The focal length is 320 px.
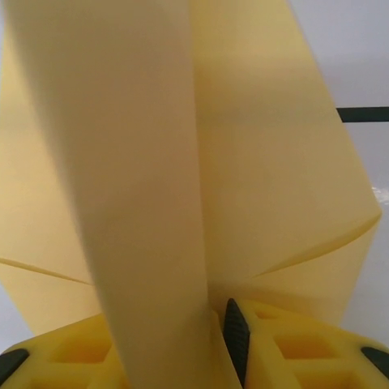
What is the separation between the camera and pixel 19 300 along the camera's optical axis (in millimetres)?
98

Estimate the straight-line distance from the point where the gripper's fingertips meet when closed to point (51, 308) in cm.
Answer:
4.4

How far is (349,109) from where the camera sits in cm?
8.7

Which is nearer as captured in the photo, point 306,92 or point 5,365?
point 5,365

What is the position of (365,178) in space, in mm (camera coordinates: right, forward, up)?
(46, 88, 4)

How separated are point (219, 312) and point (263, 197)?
0.121 feet

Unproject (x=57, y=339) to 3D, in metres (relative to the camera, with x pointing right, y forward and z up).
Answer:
(-0.029, 0.067, -0.031)

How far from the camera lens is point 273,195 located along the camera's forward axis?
8.9 centimetres

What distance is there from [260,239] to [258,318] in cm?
2.3

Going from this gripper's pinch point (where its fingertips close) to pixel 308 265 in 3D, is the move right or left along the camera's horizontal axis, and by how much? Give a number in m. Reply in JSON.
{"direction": "right", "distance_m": 0.033}

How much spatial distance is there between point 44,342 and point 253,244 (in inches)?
2.23

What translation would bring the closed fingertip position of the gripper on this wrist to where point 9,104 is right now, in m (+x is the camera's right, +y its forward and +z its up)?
(-0.055, 0.002, 0.062)

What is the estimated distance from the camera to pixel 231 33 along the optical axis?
0.086 meters

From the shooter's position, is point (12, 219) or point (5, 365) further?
point (12, 219)

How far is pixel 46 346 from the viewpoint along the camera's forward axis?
64mm

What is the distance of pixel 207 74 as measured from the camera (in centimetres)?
8.7

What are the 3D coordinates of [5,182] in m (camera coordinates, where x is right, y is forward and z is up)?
(-0.058, 0.096, 0.004)

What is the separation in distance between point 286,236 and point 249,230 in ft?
0.034

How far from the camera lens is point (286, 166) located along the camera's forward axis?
88 mm

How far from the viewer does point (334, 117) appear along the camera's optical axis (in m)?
0.087

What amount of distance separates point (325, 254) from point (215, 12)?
72 mm

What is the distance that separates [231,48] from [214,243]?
5.4 centimetres

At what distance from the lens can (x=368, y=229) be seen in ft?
0.290

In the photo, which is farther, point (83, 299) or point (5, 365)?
point (83, 299)
